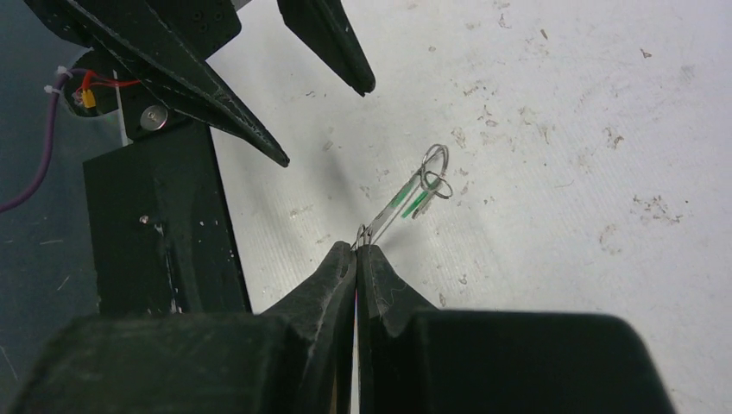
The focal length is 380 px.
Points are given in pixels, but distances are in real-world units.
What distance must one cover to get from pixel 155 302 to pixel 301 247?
14.1 centimetres

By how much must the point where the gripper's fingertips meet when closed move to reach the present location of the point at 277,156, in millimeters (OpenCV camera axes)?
(-38, -42, 29)

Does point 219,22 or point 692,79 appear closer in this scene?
point 219,22

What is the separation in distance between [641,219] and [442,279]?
0.172m

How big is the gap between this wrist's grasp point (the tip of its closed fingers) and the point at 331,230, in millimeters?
188

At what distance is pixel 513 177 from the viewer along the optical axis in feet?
1.080

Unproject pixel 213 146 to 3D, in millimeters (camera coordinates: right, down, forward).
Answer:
(-151, -61, 379)

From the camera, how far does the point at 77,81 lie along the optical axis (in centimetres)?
41.1

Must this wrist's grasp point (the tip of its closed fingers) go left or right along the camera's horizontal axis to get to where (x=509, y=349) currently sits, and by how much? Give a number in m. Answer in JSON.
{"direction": "right", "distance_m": 0.016}

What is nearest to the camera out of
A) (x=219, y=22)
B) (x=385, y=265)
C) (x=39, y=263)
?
(x=385, y=265)

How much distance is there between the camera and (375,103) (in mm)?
367

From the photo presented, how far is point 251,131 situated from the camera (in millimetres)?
169

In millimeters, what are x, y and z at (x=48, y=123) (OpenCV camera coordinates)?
(-343, -90, 403)

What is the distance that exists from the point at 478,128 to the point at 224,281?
10.60 inches

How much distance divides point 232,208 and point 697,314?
393mm

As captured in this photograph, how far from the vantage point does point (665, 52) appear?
346 millimetres

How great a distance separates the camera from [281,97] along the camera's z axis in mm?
382

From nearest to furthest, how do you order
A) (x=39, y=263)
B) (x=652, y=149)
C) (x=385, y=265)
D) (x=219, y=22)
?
1. (x=385, y=265)
2. (x=219, y=22)
3. (x=652, y=149)
4. (x=39, y=263)

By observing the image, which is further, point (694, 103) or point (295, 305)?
point (694, 103)

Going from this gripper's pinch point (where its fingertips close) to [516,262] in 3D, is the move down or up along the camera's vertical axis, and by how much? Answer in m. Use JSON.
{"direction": "down", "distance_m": 0.028}

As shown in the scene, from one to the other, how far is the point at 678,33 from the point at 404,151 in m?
0.282

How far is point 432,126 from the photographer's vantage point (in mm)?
353

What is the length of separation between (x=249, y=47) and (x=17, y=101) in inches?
10.84

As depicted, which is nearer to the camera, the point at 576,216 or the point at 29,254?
the point at 576,216

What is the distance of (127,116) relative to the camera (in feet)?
1.282

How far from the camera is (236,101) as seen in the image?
6.40 inches

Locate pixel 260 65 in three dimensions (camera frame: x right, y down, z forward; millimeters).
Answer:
(-109, -149, 396)
